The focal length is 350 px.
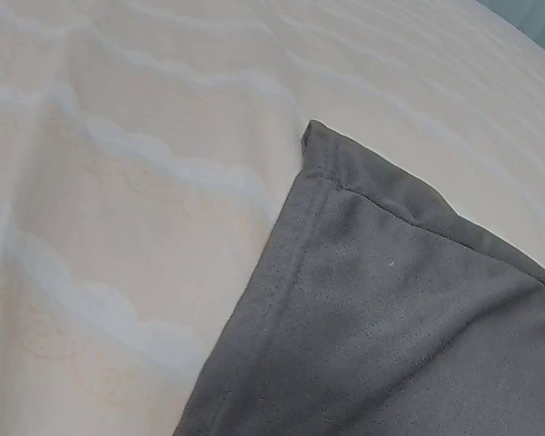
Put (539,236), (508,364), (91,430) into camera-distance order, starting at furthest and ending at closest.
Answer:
1. (539,236)
2. (508,364)
3. (91,430)

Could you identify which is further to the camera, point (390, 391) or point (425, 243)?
point (425, 243)

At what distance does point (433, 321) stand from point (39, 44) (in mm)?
285

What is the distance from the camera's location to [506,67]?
47.6cm

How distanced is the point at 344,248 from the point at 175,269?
0.068m

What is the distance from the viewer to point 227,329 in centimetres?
11.3

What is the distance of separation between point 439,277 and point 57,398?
0.159 metres

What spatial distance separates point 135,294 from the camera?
11.4 cm

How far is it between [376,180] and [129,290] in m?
0.123

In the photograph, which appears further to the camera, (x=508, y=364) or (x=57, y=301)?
(x=508, y=364)

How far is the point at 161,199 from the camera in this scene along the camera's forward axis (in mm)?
143

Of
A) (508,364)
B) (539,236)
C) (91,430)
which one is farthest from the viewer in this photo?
(539,236)

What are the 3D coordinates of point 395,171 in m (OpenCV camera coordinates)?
(0.063, -0.025, 0.180)

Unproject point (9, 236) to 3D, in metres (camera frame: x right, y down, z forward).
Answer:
(-0.101, 0.001, 0.114)

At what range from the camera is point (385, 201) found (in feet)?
0.543

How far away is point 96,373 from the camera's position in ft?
0.305

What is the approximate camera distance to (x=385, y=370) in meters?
0.116

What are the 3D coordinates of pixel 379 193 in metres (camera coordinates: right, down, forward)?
(0.051, -0.013, 0.167)

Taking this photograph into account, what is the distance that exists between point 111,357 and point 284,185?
0.105 m

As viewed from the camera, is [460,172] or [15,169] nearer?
[15,169]

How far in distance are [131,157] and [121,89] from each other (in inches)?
2.39

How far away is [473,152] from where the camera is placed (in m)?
0.250

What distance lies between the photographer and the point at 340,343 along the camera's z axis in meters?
0.118
